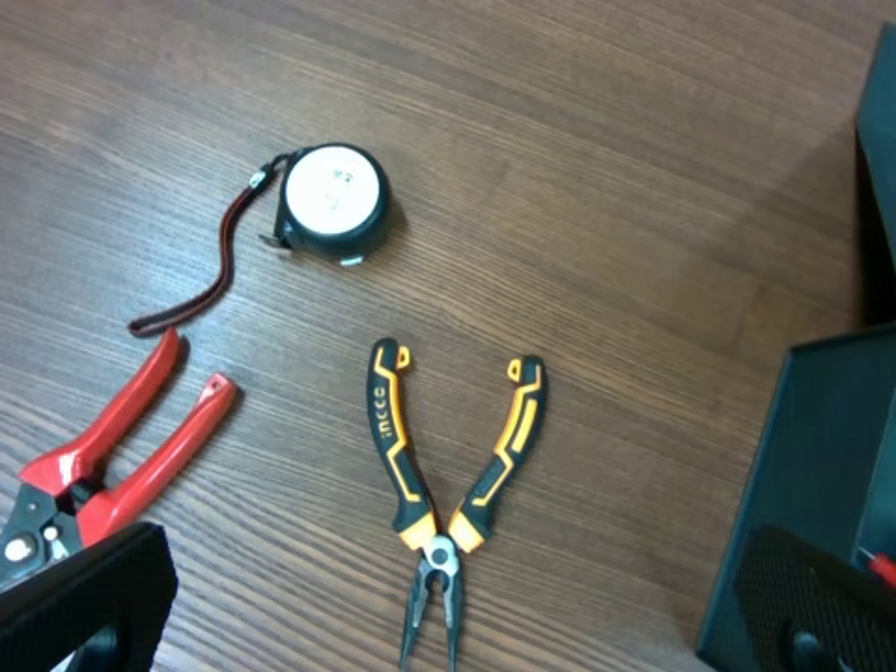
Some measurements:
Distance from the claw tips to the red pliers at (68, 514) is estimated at 25.9 cm.
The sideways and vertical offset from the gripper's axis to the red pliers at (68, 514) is 18.0 cm to the left and 12.2 cm down.
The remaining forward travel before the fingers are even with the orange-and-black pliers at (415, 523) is 15.0 cm.
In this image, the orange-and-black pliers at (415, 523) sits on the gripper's left.
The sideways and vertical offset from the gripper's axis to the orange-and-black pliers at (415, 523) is 2.1 cm to the left and 13.4 cm down.
